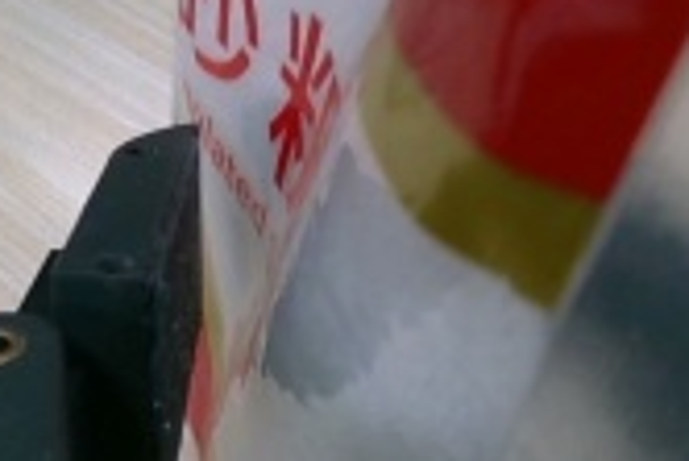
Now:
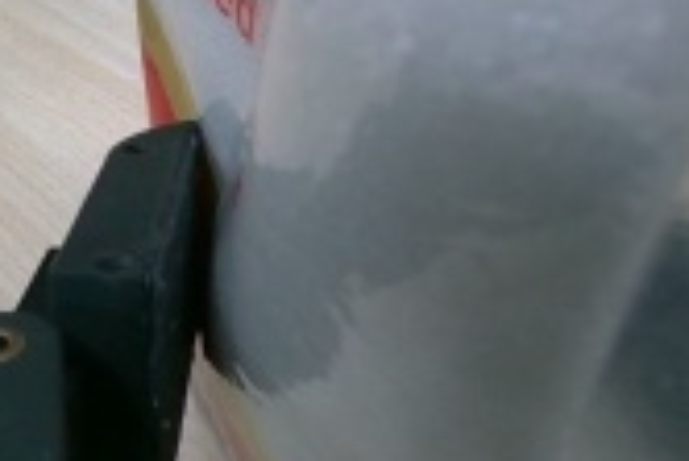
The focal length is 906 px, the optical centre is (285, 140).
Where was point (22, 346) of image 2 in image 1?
on the gripper
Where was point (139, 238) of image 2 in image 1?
on the gripper
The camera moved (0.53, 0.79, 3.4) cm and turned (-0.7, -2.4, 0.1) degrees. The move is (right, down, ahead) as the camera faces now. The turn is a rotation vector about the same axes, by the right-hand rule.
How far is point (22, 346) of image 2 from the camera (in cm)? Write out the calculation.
Same point in image 1: it moves with the camera, so can't triangulate
Depth ~ 6.9 cm
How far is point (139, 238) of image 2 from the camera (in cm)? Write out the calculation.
Same point in image 1: it moves with the camera, so can't triangulate
Depth ~ 7.8 cm
